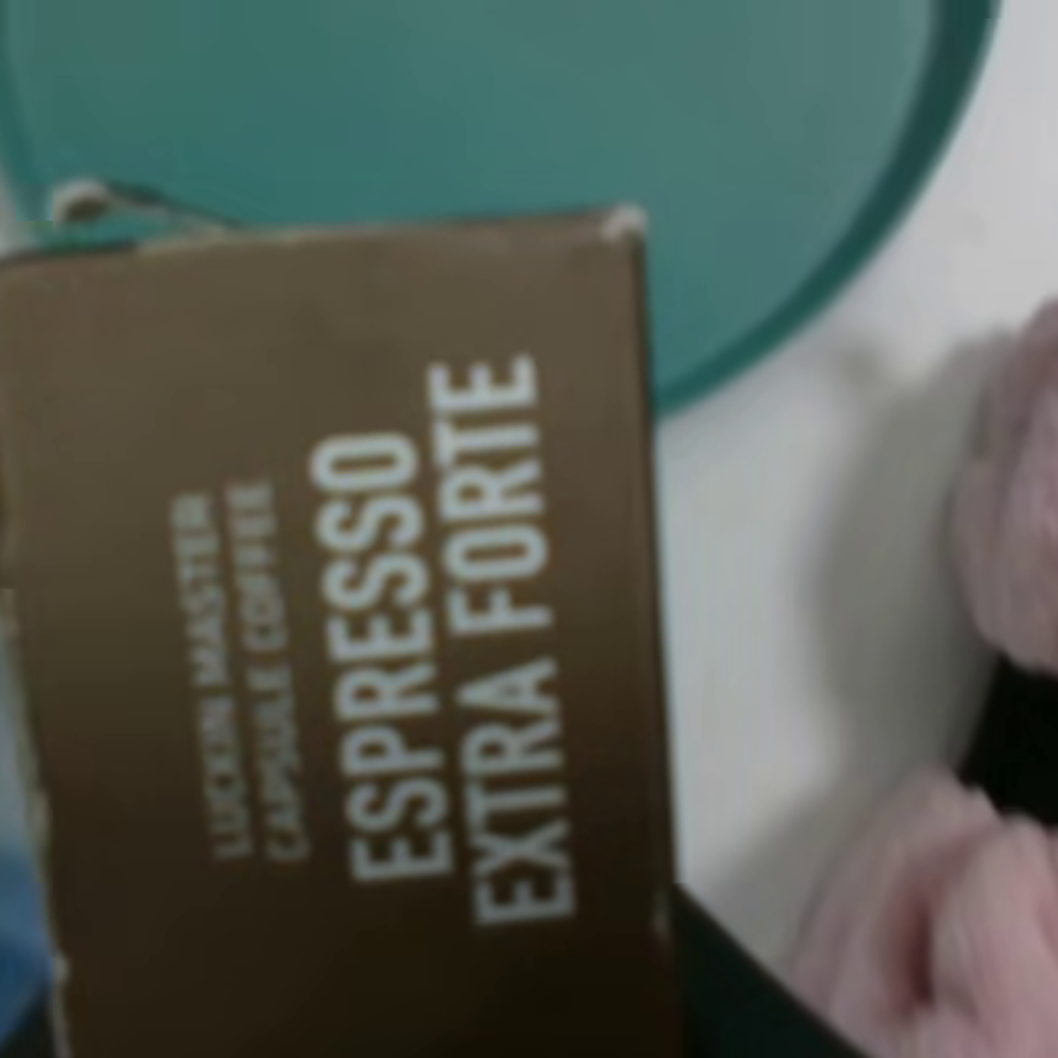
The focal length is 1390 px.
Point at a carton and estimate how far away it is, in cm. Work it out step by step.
Location: (327, 668)
Opposite edges: (20, 688), (658, 656)
Size in the image = √((658 - 20)² + (688 - 656)²) = 639 px
Actual size ≈ 3.4 cm
Depth = focal length × actual size / size in the image = 1390 × 3.4 / 639 = 7.4 cm
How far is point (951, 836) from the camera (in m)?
0.279
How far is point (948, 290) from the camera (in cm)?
30.7
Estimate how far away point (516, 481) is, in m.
0.074
